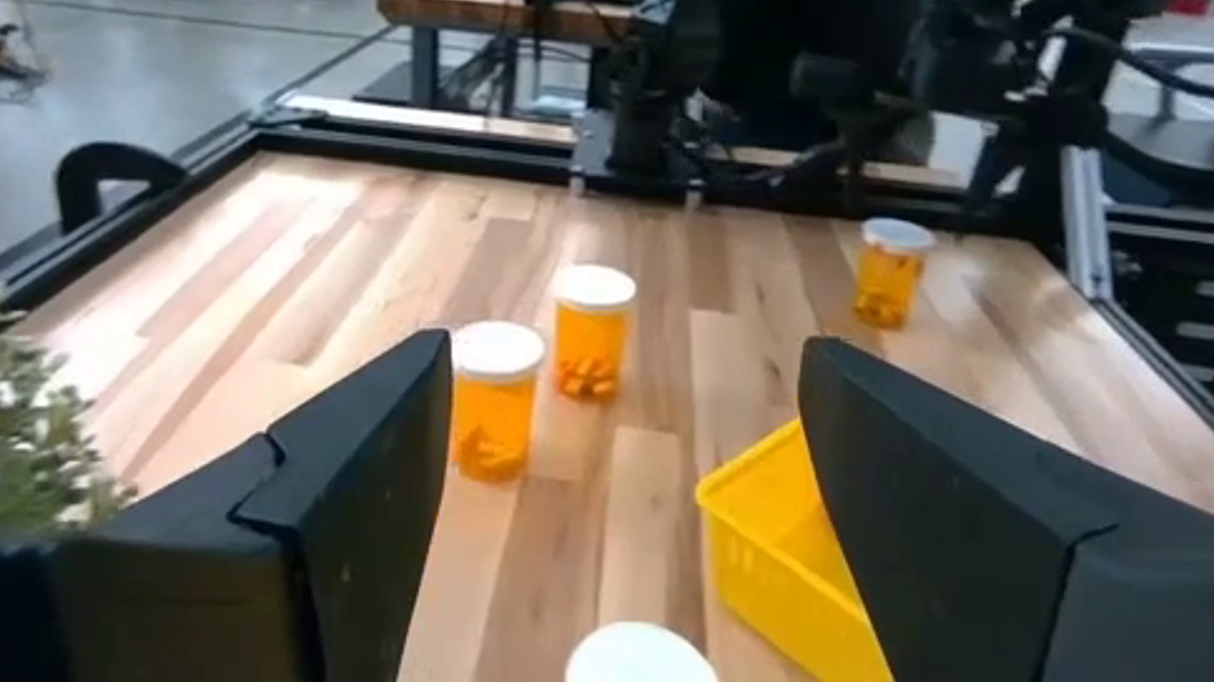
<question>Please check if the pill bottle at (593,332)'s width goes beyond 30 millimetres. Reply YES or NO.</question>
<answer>YES</answer>
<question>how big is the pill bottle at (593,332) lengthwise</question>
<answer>77 millimetres</answer>
